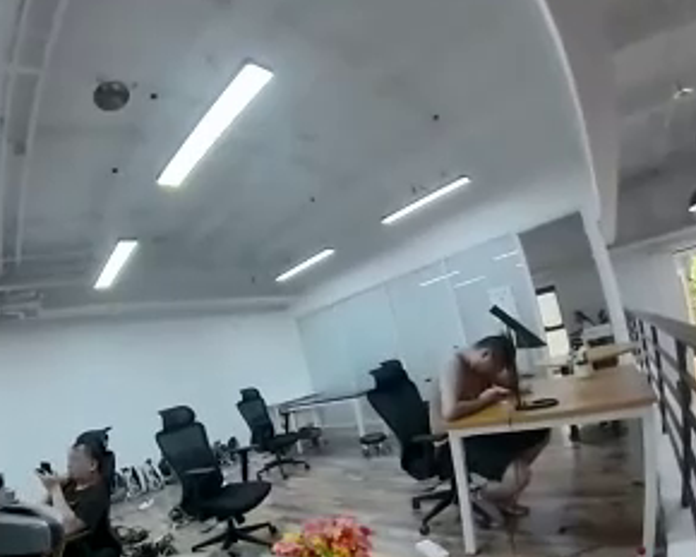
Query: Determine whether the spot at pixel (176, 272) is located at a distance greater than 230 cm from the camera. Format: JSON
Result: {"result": true}
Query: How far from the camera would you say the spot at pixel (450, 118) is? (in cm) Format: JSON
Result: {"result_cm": 458.4}
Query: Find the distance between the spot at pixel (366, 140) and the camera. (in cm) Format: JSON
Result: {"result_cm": 458.3}
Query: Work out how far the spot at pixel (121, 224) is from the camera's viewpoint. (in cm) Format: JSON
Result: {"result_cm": 412.1}
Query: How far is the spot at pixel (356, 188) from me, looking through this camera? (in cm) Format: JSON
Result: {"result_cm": 575.7}
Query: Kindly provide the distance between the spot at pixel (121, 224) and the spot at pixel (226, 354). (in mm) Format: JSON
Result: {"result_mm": 2712}
